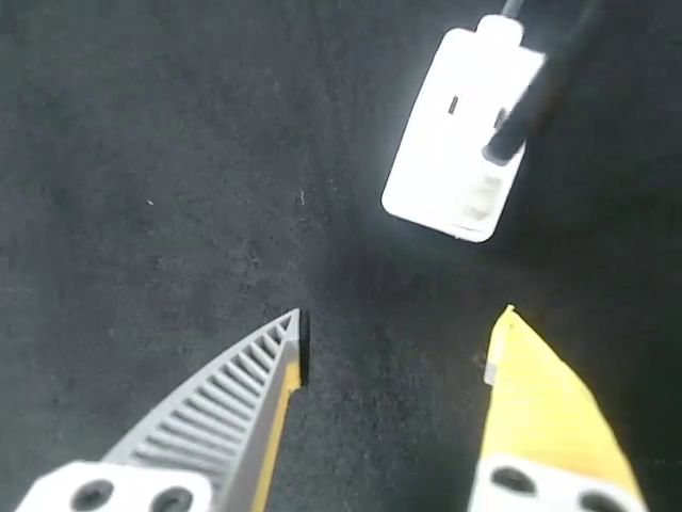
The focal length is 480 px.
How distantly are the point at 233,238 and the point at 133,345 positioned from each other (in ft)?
0.149

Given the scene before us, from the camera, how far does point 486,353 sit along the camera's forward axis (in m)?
0.144

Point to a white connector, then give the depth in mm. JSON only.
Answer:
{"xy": [454, 132], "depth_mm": 121}

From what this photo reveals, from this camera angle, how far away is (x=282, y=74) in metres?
0.141

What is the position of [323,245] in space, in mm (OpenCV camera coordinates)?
(-2, -1, 144)

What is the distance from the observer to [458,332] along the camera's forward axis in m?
0.144

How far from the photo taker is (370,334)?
0.145 m

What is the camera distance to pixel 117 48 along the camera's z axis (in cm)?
14.3

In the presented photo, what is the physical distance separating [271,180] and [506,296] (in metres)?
0.077

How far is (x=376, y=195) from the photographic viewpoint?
142 millimetres

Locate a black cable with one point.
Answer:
[538, 96]

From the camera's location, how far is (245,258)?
14.5cm

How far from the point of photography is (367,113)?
0.141 metres

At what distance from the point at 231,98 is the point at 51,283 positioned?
7.8 centimetres

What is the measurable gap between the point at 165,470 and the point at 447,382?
3.68 inches

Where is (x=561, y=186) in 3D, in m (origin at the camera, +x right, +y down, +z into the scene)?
(0.066, -0.018, 0.139)
